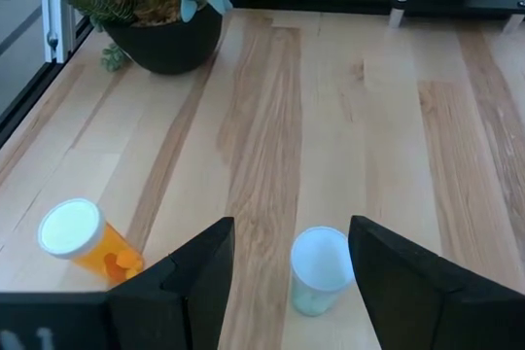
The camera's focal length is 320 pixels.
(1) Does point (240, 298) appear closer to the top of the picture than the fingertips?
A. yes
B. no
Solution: B. no
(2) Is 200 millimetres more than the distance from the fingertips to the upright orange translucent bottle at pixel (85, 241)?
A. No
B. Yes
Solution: B. Yes
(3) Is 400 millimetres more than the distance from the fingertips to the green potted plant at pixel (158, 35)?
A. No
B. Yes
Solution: B. Yes
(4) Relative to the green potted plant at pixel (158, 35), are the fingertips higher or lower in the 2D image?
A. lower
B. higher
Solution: A. lower
